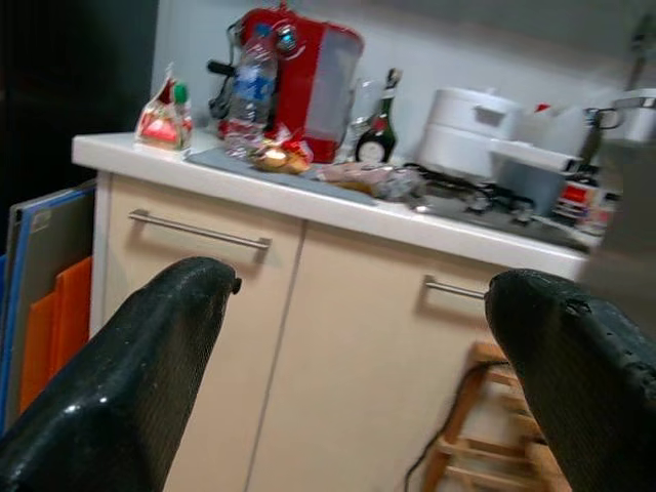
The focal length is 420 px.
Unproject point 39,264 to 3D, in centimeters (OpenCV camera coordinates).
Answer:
(-36.8, 3.1, 53.2)

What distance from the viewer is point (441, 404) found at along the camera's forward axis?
672 millimetres

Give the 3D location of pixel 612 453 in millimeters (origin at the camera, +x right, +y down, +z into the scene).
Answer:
(44, 33, 64)

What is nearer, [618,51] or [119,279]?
[119,279]

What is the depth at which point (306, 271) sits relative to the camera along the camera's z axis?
1.990 feet

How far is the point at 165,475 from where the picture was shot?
2.84 inches

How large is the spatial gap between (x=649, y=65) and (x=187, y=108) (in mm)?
1086

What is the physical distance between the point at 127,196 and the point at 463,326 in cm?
52.1

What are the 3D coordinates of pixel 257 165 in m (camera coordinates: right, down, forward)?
(-0.102, -0.112, 0.616)

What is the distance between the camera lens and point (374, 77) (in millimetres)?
1025

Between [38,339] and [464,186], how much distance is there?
2.596 feet

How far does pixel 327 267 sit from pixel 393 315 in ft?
0.406

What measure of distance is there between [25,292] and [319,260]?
14.98 inches

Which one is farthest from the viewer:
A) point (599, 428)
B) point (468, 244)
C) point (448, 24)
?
point (448, 24)

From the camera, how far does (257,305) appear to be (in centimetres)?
63.1

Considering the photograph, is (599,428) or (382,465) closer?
(599,428)

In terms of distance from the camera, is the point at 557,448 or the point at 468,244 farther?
the point at 468,244

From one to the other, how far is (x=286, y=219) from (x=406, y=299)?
211mm

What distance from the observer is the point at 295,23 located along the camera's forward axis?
80.9 cm

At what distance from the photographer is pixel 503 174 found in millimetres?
885

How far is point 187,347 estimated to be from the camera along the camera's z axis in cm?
7.6

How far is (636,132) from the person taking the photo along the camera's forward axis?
94.0 cm

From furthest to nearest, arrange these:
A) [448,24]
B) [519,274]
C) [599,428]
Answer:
[448,24], [519,274], [599,428]
